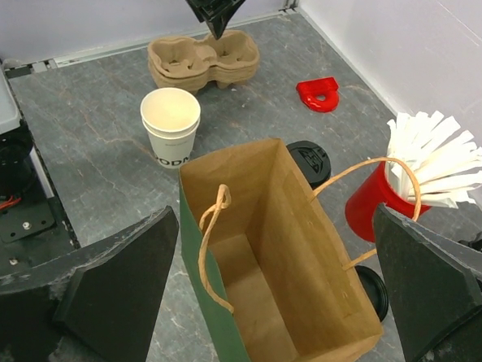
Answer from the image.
The cup seen at [171, 106] width? Measure in centimeters. Number only.

7.2

Quick one: depth of the paper bag? Measure in centimeters. Number only.

46.1

